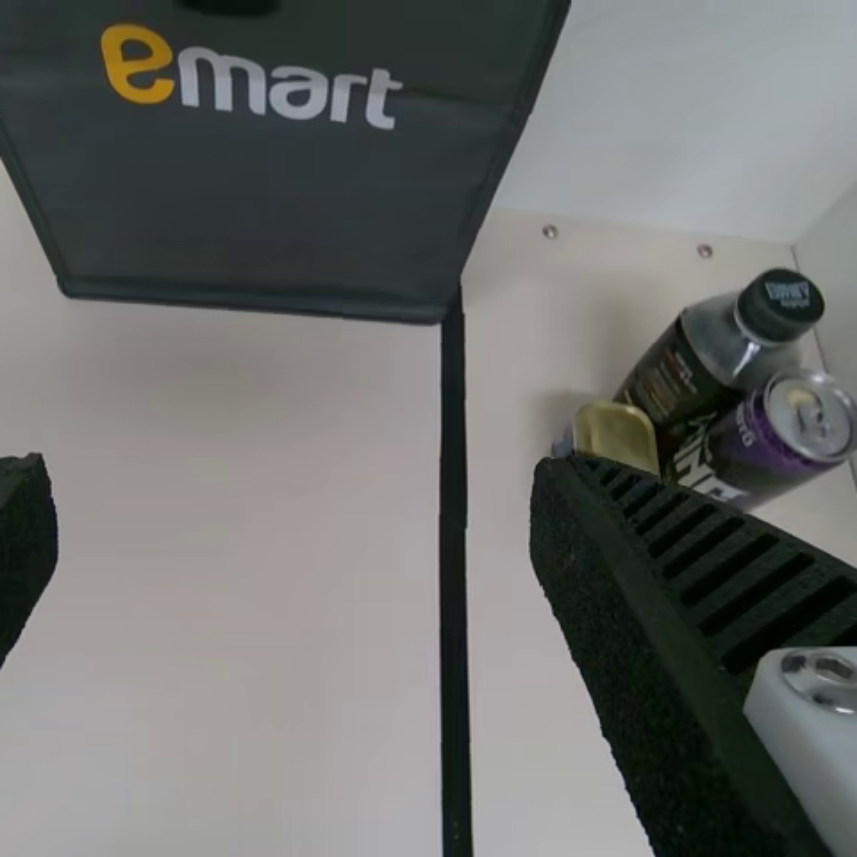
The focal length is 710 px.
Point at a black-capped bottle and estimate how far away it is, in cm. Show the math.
Position in the image: (738, 338)
Endpoints: (639, 407), (815, 287)
Size in pixels = sqrt((815 - 639)^2 + (407 - 287)^2) = 213 px
Real size: about 12.4 cm
Distance = focal length * real size / size in pixels = 710 * 12.4 / 213 = 41.3 cm
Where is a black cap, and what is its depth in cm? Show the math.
Position in the image: (781, 304)
Endpoints: (750, 332), (810, 280)
Size in pixels = sqrt((810 - 750)^2 + (332 - 280)^2) = 79 px
Real size: about 4.2 cm
Distance = focal length * real size / size in pixels = 710 * 4.2 / 79 = 37.7 cm
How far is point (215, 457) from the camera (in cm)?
48.3
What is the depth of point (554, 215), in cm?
61.1
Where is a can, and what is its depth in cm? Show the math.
Position in the image: (797, 427)
Endpoints: (739, 404), (790, 488)
Size in pixels = sqrt((790 - 739)^2 + (488 - 404)^2) = 98 px
Real size: about 5.3 cm
Distance = focal length * real size / size in pixels = 710 * 5.3 / 98 = 38.4 cm
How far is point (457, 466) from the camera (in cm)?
49.8
